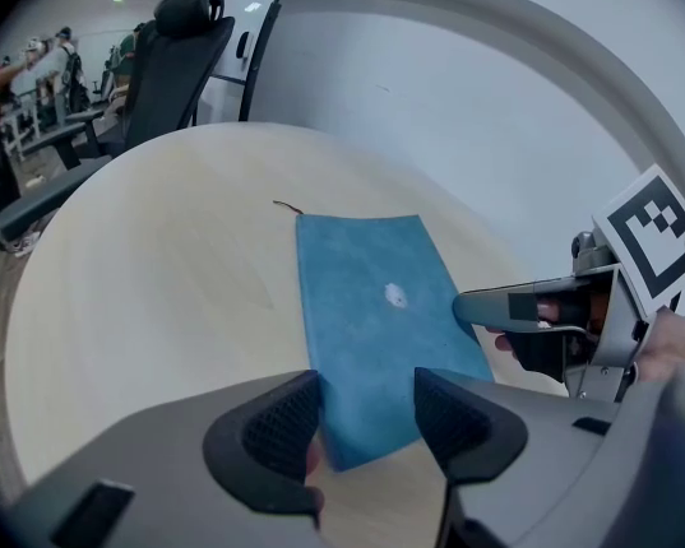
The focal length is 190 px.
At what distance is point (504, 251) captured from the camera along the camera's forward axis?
459mm

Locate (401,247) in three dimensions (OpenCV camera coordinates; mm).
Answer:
(66, -30, 209)

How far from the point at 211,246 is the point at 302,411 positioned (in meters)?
0.143

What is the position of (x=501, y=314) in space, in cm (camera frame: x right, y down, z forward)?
(11.2, 2.9, 10.8)

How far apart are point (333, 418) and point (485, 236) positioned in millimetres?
583

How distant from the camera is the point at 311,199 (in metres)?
0.245

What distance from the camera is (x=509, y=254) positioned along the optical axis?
18.47 inches

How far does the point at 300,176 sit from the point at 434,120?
2.288ft

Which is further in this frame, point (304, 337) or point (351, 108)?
point (351, 108)

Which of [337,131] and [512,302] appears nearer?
[512,302]

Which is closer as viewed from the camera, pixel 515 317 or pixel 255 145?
pixel 515 317

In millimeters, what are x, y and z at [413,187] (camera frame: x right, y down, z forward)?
(192, -239, 481)

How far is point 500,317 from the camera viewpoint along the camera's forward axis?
4.26 inches

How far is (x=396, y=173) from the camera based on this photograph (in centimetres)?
52.2

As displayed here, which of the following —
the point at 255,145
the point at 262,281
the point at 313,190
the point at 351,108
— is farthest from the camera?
the point at 351,108

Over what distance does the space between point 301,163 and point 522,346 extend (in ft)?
1.321

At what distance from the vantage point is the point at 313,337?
0.400 ft

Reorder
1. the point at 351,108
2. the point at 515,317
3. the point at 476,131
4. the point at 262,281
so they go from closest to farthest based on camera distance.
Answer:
the point at 515,317, the point at 262,281, the point at 476,131, the point at 351,108

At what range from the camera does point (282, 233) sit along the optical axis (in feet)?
0.602

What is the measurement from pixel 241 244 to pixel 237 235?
13 millimetres

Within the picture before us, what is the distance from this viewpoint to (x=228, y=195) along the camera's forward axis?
0.653 ft

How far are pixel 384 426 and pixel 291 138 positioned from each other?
56.7 centimetres

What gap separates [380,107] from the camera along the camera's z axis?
2.281 feet
